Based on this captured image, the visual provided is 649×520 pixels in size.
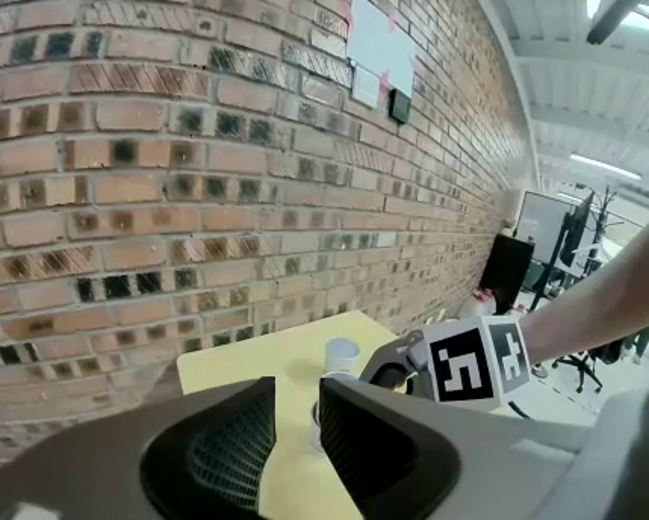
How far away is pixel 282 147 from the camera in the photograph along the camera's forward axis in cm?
44.8

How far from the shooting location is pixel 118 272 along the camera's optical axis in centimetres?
31.4

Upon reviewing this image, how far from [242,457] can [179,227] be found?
1.329ft

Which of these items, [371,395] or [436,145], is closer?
[371,395]

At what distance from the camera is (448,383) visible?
0.530 ft

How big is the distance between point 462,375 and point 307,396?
1.182 feet

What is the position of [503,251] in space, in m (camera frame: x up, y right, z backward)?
(0.100, 1.863, -2.118)

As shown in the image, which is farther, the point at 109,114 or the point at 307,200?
the point at 307,200

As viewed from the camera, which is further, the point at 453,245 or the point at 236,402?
the point at 453,245

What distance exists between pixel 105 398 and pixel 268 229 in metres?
0.572

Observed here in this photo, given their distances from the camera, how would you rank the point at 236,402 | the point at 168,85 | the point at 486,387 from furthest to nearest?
the point at 168,85
the point at 486,387
the point at 236,402

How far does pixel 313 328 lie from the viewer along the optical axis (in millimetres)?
667

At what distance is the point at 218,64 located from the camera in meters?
0.307

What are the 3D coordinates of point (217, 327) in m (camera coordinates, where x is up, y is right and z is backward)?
(-0.160, -0.251, -0.488)

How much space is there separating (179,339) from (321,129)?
581 mm

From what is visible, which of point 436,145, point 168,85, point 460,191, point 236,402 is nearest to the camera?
point 236,402

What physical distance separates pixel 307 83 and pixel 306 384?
2.146 feet

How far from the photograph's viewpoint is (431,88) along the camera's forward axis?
708 mm

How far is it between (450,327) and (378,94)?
2.116ft

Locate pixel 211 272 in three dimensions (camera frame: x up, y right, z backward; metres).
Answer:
(-0.026, -0.236, -0.439)

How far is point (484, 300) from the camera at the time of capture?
74.57 inches

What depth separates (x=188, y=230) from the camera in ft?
1.250

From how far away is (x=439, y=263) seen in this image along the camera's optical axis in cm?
125.2
